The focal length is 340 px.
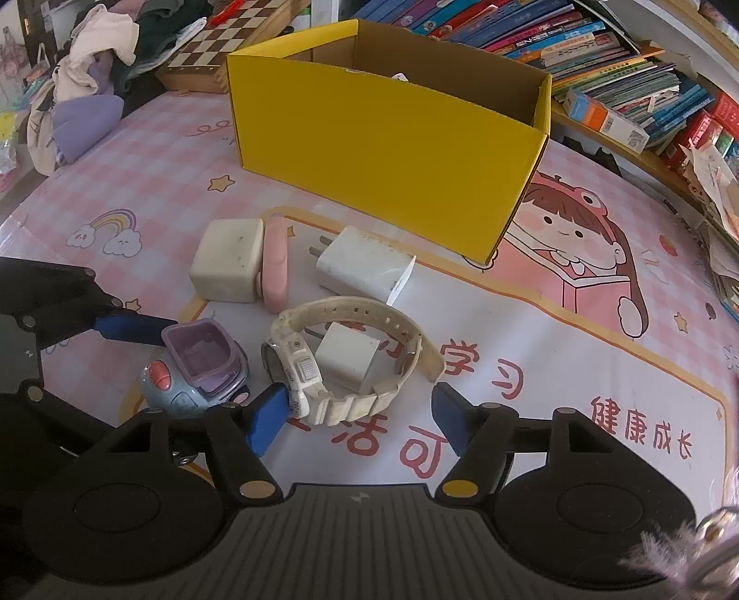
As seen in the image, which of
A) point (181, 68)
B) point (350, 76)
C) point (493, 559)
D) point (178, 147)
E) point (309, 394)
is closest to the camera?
point (493, 559)

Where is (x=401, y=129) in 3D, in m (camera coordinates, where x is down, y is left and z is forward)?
(-0.113, -0.028, 0.198)

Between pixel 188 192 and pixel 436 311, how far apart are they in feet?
0.797

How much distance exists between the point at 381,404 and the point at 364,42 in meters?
0.407

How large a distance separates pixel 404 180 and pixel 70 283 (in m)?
0.221

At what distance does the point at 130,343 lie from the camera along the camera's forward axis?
197mm

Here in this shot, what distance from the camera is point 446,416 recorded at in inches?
4.67

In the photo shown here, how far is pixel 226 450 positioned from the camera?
0.226 feet

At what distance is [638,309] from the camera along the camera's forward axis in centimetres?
24.7

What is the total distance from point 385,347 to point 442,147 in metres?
0.130

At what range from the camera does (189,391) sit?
0.150m

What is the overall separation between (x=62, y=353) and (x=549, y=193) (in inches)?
18.97

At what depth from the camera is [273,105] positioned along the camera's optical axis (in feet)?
0.743

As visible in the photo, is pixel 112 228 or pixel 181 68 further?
pixel 181 68

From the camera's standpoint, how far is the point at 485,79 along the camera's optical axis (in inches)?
11.93

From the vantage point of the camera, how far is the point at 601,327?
0.232m

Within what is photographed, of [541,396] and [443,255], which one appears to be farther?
[443,255]

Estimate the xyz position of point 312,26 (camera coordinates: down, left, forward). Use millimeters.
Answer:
(-456, 72, 419)

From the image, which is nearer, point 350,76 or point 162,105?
point 350,76

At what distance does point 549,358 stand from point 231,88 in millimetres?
321

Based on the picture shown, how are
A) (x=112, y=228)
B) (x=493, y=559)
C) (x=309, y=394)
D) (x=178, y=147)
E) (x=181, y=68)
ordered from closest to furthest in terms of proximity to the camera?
(x=493, y=559) < (x=309, y=394) < (x=112, y=228) < (x=178, y=147) < (x=181, y=68)

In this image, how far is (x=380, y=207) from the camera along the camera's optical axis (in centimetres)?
26.0

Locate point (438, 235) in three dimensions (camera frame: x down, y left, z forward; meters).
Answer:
(-0.055, -0.062, 0.254)
